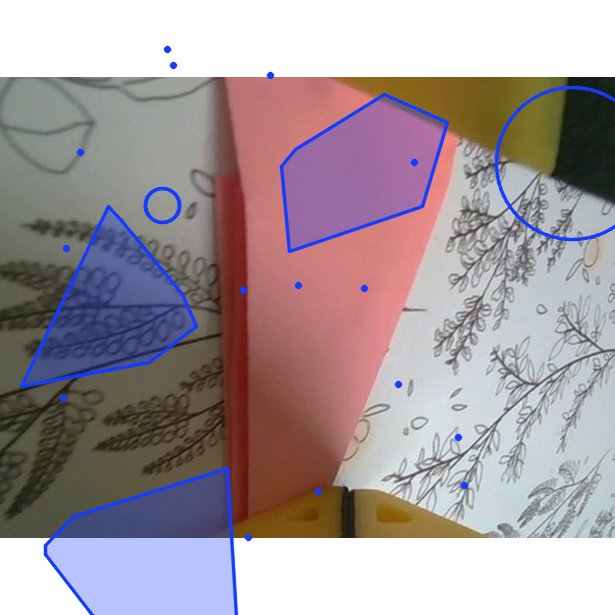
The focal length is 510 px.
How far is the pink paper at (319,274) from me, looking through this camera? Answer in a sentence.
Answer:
The camera sees the pink paper at (319,274) at a depth of 8.1cm.
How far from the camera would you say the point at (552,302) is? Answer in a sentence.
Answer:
The depth of the point at (552,302) is 13.4cm.
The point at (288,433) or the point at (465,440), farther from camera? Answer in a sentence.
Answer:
Between the point at (465,440) and the point at (288,433), the one that lies farther from the camera is the point at (465,440).
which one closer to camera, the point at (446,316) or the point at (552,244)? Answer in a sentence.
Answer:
The point at (446,316) and the point at (552,244) differ in depth, and the closer of them is the point at (446,316).
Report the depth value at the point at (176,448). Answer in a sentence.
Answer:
The range from the camera to the point at (176,448) is 7.4cm.
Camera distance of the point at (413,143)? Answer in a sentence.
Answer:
Looking through the camera, the point at (413,143) is about 8.7cm away.
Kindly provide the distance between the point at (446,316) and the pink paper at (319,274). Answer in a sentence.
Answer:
The point at (446,316) and the pink paper at (319,274) sit about 3.8cm from each other.
